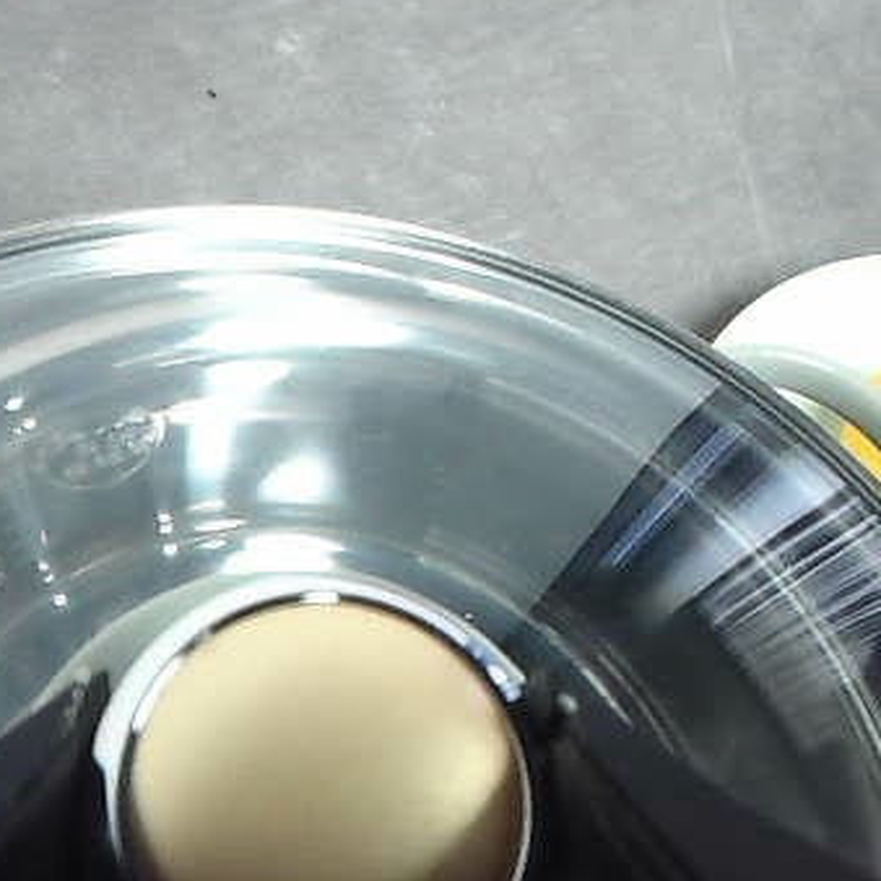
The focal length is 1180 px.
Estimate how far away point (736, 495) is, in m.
0.209
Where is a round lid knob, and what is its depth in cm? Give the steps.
Position in the image: (326, 812)
Edge pixels: (128, 805), (523, 805)
Size in the image = 523 - 128 = 395 px
Actual size ~ 3.6 cm
Depth = focal length * actual size / size in the image = 1180 * 3.6 / 395 = 10.8 cm
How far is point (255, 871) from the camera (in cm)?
10.6
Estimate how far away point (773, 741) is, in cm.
20.9
